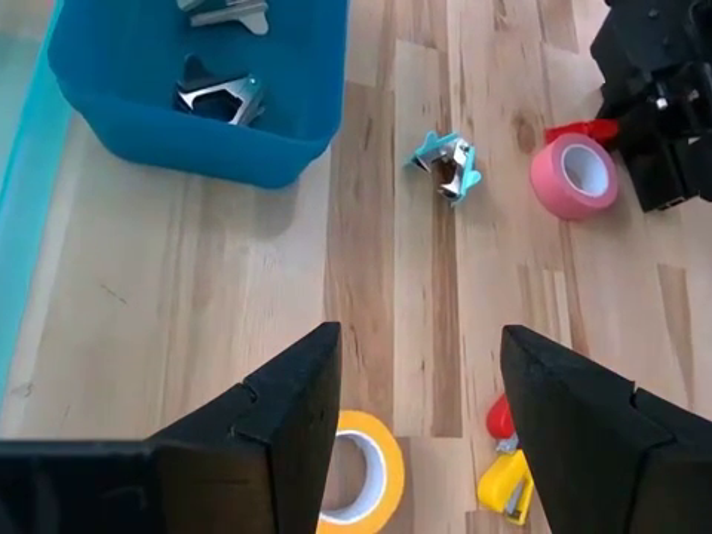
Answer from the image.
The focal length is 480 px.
* **the surface at (322, 413) camera distance:** 0.083m.
* **distance to the surface at (571, 160) minus distance to the surface at (86, 367):** 0.115m.
* **the surface at (506, 187) z-depth:** 0.348m.
